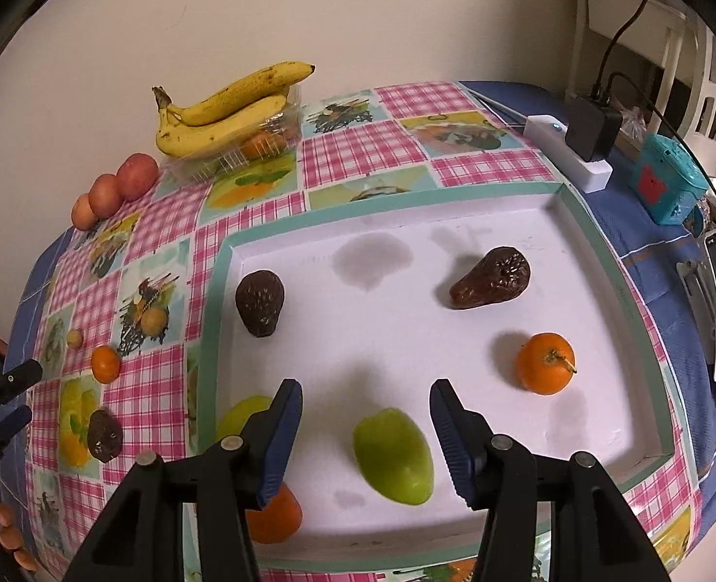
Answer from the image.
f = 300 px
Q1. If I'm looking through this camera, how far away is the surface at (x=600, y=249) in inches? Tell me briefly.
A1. Looks like 6.6 in.

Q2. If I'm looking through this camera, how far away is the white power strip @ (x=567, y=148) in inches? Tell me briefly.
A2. Looks like 9.1 in.

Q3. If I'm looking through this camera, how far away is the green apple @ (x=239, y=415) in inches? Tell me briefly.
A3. Looks like 5.5 in.

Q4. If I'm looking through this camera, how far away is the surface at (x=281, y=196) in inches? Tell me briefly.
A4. Looks like 10.7 in.

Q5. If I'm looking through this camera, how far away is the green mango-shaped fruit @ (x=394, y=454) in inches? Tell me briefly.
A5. Looks like 4.8 in.

